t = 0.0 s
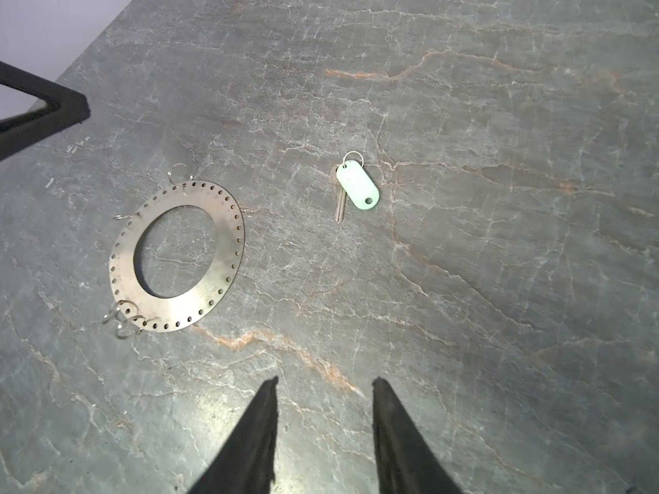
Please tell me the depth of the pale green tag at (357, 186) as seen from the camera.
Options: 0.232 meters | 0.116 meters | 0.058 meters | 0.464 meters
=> 0.232 meters
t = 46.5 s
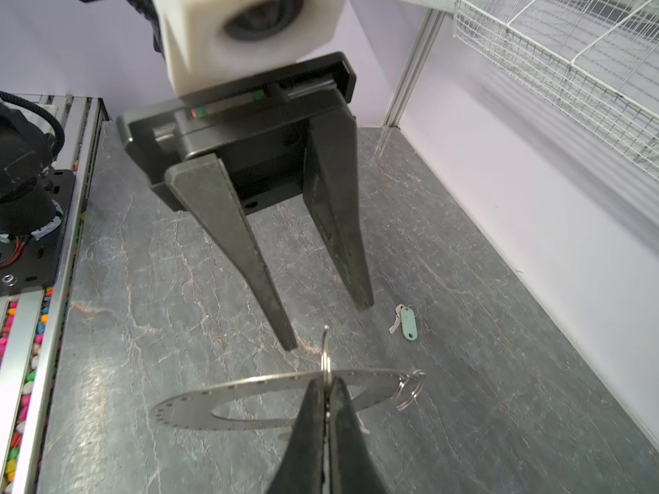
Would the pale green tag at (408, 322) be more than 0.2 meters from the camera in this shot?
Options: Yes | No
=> Yes
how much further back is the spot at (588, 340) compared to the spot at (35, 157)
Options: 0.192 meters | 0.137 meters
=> 0.192 meters
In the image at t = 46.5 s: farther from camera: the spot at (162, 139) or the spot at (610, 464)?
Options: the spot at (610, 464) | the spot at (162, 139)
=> the spot at (610, 464)
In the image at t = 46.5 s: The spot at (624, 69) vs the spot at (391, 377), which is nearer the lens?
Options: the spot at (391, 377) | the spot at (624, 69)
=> the spot at (391, 377)
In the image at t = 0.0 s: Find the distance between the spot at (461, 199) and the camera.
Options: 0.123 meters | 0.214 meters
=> 0.214 meters
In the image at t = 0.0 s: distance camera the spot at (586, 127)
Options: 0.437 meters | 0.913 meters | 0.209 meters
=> 0.209 meters
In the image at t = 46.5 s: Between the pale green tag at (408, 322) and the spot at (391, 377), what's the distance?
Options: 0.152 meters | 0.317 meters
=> 0.317 meters
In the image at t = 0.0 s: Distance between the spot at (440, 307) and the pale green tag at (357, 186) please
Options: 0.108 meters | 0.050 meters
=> 0.108 meters
